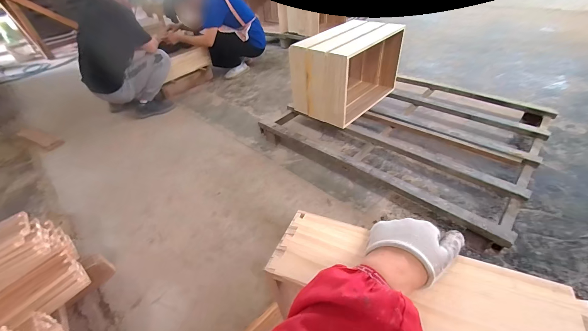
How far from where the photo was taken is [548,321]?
0.918ft

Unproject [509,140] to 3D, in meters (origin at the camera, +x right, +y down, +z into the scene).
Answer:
(1.104, -0.130, 1.325)

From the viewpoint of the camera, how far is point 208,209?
1.14m

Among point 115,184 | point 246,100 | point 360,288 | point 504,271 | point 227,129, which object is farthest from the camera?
point 246,100

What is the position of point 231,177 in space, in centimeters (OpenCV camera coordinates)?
(-30.7, 5.8, 128.1)

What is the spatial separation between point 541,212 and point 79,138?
2.46 metres

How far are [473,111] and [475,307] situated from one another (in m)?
1.40

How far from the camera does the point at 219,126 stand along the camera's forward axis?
1636mm

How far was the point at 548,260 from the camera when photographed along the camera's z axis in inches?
34.50

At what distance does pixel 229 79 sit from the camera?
6.951 feet

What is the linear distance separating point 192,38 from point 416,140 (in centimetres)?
169.0

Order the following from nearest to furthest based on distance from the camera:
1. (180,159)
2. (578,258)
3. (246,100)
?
(578,258) → (180,159) → (246,100)

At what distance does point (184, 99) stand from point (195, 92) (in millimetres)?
121

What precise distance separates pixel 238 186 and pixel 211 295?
495mm

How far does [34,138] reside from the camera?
1.64 meters

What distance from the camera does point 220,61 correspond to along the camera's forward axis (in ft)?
6.77

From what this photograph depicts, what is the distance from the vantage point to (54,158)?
59.44 inches

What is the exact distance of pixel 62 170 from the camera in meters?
1.42

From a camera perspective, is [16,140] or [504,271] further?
[16,140]

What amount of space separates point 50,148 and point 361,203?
184.1 cm

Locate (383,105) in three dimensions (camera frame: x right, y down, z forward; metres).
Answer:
(0.572, -0.383, 1.661)

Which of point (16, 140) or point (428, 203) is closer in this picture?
point (428, 203)

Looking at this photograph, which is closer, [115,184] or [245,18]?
[115,184]
